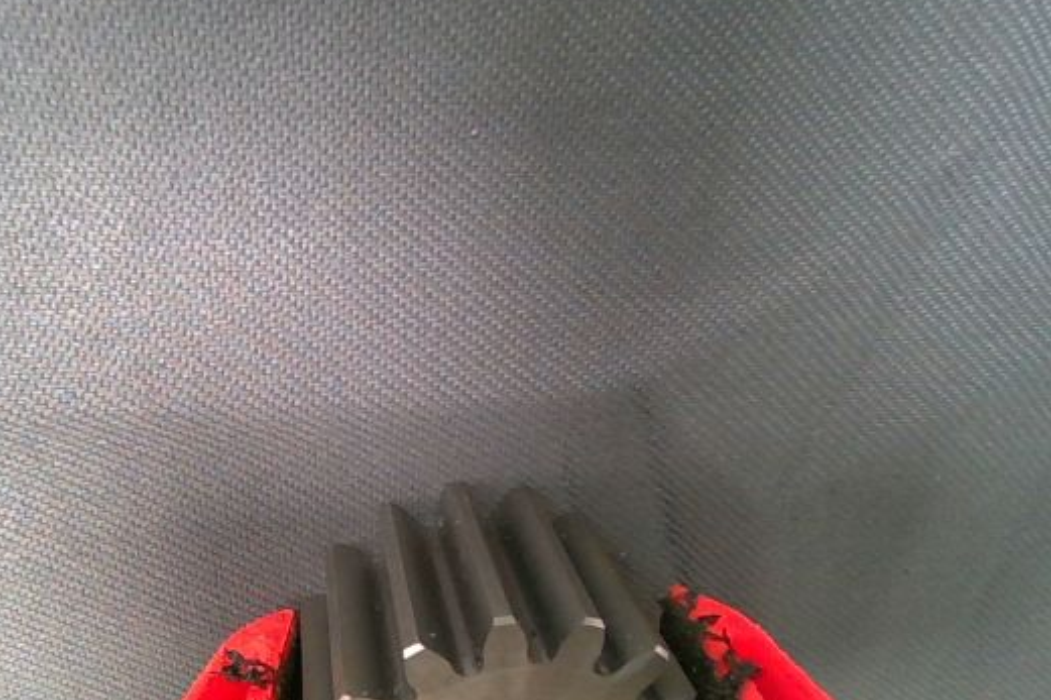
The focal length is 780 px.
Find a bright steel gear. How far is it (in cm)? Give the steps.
Pixel: (495, 686)
Endpoints: (304, 698), (690, 690)
Apparent span = sqrt((690 - 304)**2 + (698 - 690)**2) = 386 px
Physical span ~ 3.9 cm
Distance from the camera = focal length * physical span / apparent span = 780 * 3.9 / 386 = 7.9 cm
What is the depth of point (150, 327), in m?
0.084
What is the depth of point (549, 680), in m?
0.075
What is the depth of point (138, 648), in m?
0.099
